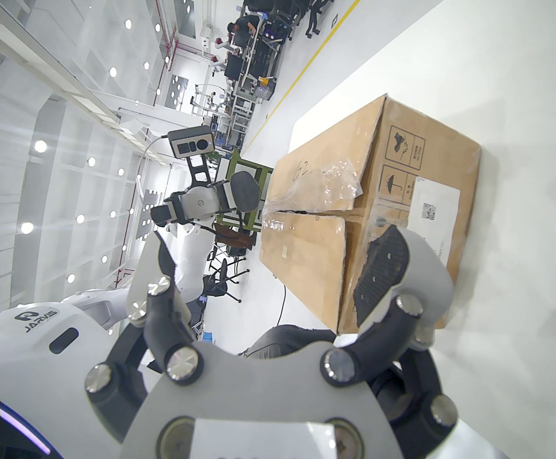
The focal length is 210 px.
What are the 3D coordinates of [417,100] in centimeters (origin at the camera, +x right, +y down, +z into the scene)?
(24.8, -21.3, 33.6)

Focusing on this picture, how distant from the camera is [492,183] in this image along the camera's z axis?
22.2 centimetres

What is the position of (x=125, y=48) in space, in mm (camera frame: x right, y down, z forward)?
(-3497, -4164, 4481)

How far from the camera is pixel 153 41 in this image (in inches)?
204.65

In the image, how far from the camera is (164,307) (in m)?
0.074

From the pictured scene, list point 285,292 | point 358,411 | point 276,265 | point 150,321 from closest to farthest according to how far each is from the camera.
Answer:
point 358,411 → point 150,321 → point 276,265 → point 285,292

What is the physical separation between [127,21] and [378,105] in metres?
6.892

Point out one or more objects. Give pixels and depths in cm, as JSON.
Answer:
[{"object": "cardboard box", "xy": [313, 256], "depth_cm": 26.1}, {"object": "white shipping label", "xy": [435, 216], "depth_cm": 21.8}]

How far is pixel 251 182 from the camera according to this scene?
0.293m

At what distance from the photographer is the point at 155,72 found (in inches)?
224.40

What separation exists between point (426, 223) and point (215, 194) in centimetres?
27.7

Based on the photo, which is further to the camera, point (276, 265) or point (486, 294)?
point (276, 265)

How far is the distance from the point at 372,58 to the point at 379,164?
0.472 m

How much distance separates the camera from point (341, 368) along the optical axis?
2.23 inches

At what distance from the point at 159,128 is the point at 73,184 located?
7.770ft

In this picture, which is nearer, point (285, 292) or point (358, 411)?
point (358, 411)

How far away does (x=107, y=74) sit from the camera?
4.229 metres

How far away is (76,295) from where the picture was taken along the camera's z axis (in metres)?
0.537
